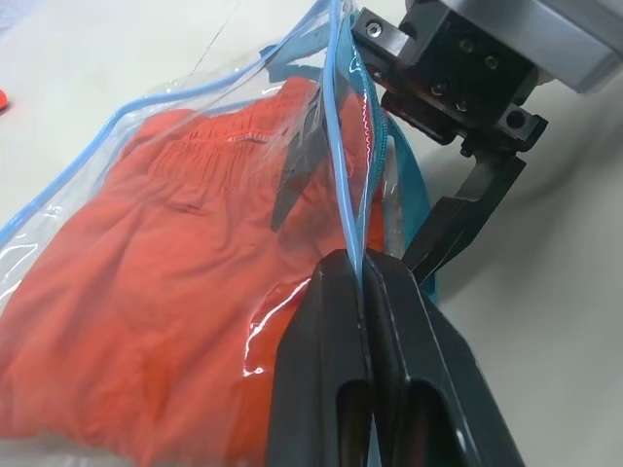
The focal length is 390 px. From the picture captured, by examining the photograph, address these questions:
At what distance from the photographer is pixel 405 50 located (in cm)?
13.1

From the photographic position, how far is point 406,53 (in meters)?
0.130

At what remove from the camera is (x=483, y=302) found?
15.8 cm

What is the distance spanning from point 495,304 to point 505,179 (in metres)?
0.052

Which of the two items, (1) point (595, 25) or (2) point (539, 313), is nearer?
(1) point (595, 25)

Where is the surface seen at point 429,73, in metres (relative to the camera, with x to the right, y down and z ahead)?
(0.040, -0.055, 0.129)

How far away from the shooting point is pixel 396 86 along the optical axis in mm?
146

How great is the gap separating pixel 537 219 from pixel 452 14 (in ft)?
0.348

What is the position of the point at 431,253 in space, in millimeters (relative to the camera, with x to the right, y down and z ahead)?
(45, 7, 144)

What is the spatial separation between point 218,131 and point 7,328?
0.125 m

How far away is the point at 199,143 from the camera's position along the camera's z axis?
0.191m

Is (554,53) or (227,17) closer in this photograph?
(554,53)

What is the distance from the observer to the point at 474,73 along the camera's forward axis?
124 mm

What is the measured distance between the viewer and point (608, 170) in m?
0.184

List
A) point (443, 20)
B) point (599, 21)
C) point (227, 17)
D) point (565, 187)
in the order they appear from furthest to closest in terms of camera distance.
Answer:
point (227, 17), point (565, 187), point (443, 20), point (599, 21)

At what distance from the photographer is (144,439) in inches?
4.77

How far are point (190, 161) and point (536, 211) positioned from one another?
166 mm

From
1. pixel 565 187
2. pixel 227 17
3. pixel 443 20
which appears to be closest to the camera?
pixel 443 20

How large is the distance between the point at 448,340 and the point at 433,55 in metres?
0.101

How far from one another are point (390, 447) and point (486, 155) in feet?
0.400

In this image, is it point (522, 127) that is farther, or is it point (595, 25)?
point (522, 127)

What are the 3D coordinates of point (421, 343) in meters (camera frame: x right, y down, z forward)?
(0.018, 0.017, 0.061)

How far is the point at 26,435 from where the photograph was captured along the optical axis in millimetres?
141
